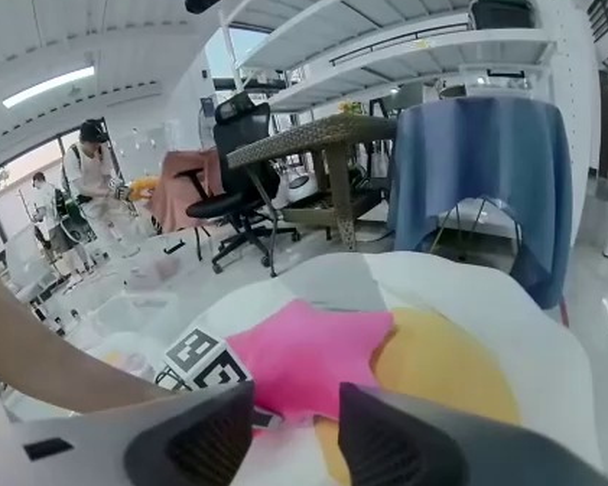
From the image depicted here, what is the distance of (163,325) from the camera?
1.994 ft

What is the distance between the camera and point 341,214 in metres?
0.774

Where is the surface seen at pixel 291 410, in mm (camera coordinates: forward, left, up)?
(282, 20, -263)

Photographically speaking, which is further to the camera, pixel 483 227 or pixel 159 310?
pixel 483 227

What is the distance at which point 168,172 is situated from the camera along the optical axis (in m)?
1.428

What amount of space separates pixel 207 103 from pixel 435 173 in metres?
5.417

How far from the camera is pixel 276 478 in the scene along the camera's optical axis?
0.213 meters

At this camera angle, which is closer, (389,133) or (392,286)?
(392,286)

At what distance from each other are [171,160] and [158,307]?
1185mm

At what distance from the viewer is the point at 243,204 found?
1.177m

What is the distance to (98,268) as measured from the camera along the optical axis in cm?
246.3

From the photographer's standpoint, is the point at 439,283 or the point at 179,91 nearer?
the point at 439,283

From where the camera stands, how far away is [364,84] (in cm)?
142.7

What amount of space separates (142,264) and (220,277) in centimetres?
57.6

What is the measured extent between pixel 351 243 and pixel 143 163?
4.141 meters

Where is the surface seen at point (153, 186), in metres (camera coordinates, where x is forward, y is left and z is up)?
(1.536, 1.192, 0.485)

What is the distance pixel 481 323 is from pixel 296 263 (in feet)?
3.360

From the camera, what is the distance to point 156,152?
3.425m

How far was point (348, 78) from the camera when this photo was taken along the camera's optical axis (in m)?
1.208

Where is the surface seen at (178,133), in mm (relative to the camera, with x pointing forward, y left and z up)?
(3900, 2502, 2299)

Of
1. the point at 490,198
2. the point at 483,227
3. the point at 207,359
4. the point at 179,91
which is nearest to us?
the point at 207,359

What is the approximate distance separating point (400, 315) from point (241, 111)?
64.85 inches

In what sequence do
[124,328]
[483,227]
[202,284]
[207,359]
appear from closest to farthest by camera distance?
[207,359]
[124,328]
[483,227]
[202,284]
